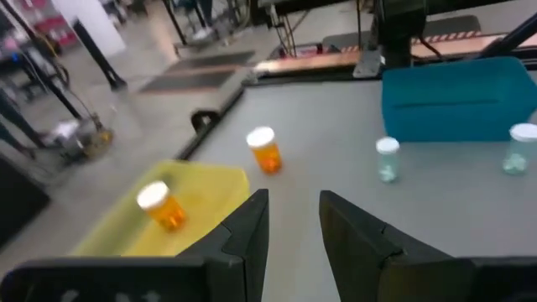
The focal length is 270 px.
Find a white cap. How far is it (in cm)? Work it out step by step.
Pixel: (387, 143)
Edge pixels: (376, 145), (398, 145)
Span in the image = 398 - 376 = 22 px
Real span ≈ 2.7 cm
Depth = focal length · real span / span in the image = 270 · 2.7 / 22 = 33.1 cm
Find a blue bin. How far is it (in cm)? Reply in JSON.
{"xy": [456, 92], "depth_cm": 46.4}
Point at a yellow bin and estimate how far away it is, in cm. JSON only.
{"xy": [210, 189], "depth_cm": 46.6}
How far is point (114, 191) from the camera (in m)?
2.178
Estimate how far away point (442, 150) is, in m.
0.402
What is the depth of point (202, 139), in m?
0.621
